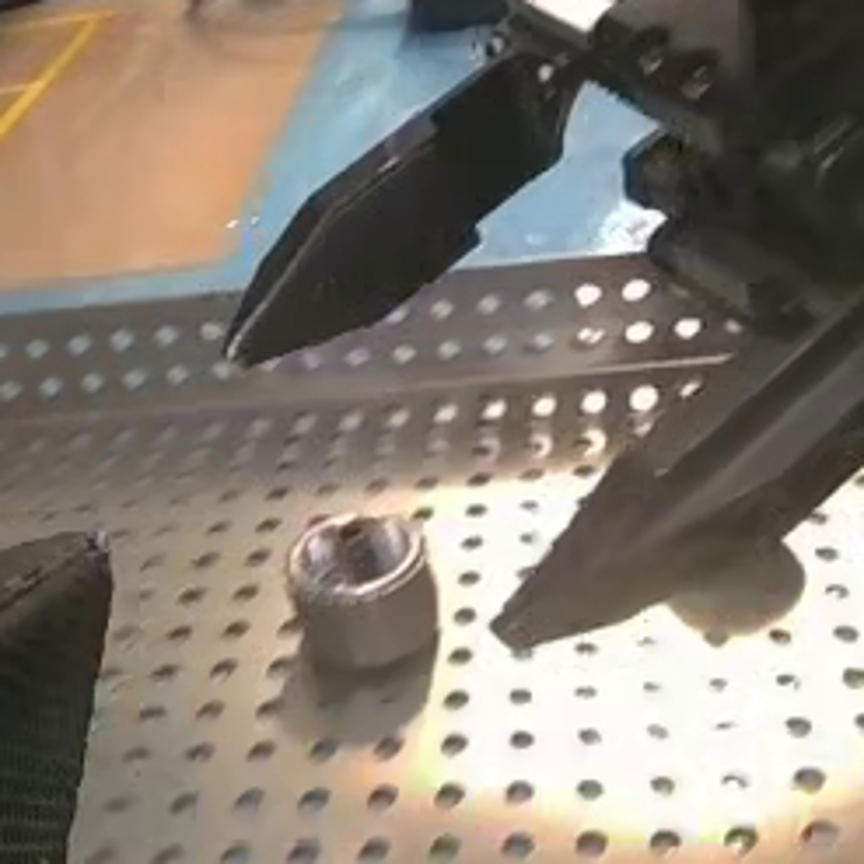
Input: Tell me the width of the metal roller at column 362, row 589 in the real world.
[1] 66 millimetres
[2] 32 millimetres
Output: [2]
